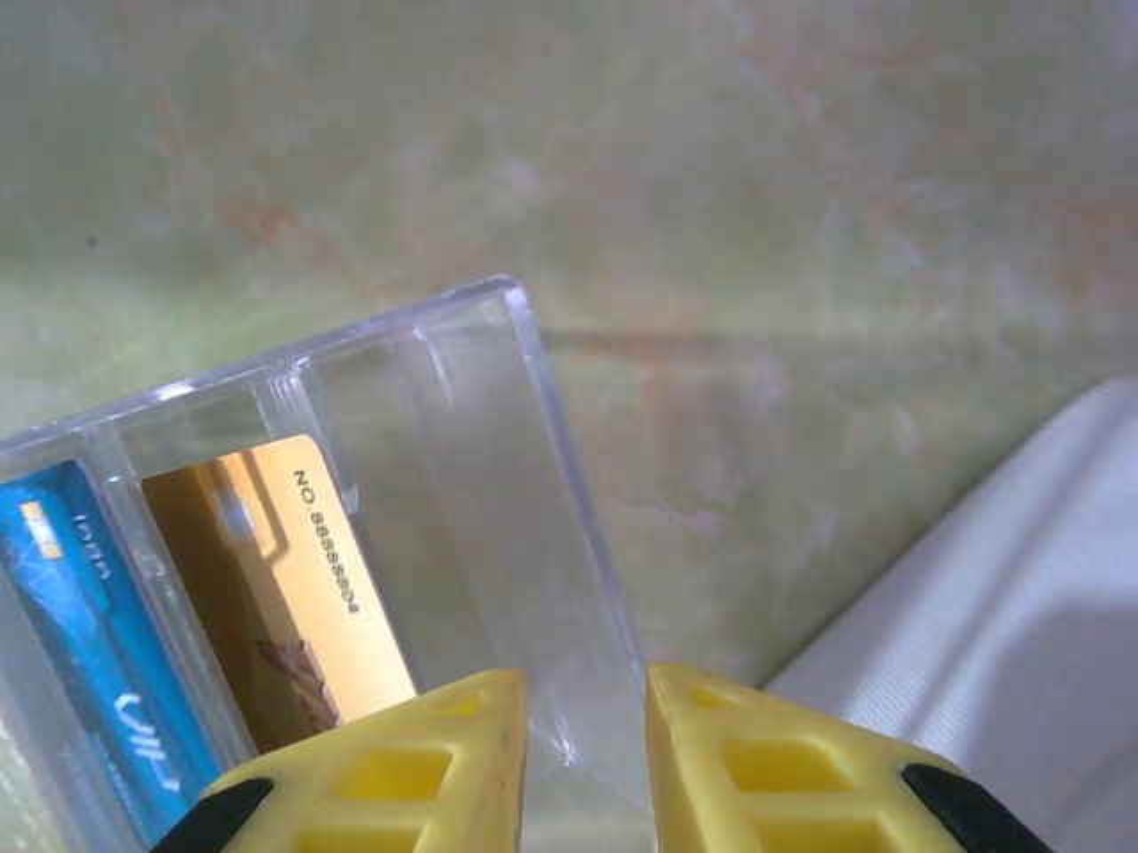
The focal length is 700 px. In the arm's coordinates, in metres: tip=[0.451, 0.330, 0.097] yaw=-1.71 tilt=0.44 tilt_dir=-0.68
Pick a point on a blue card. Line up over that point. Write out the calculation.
Blue card: at (61, 558)
Going straight down, the gripper lands at: (510, 560)
Error right in the picture ≈ -0.081 m
Error up in the picture ≈ 0.015 m
Picture right, in the arm's axes = (cos(yaw), sin(yaw)) = (cos(-1.71), sin(-1.71)) = (-0.139, -0.990)
Picture up, in the arm's axes = (-sin(yaw), cos(yaw)) = (0.990, -0.139)
Move = error right * picture right + error up * picture up = -0.081 * (-0.139, -0.990) + 0.015 * (0.990, -0.139) = (0.026, 0.078) m
Goal = tip + move = (0.451, 0.330) + (0.026, 0.078) = (0.477, 0.408) m
Distance to move = sqrt(0.026^2 + 0.078^2) = 0.082 m
Lined up already (within 0.02 m)? 0.082 >= 0.02, so no
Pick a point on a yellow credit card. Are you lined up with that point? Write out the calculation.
Yellow credit card: at (255, 528)
Going straight down, the gripper lands at: (510, 560)
Error right in the picture ≈ -0.048 m
Error up in the picture ≈ 0.020 m
Picture right, in the arm's axes = (cos(yaw), sin(yaw)) = (cos(-1.71), sin(-1.71)) = (-0.139, -0.990)
Picture up, in the arm's axes = (-sin(yaw), cos(yaw)) = (0.990, -0.139)
Move = error right * picture right + error up * picture up = -0.048 * (-0.139, -0.990) + 0.020 * (0.990, -0.139) = (0.026, 0.045) m
Goal = tip + move = (0.451, 0.330) + (0.026, 0.045) = (0.477, 0.375) m
Distance to move = sqrt(0.026^2 + 0.045^2) = 0.052 m
Lined up (within 0.02 m)? 0.052 >= 0.02, so no
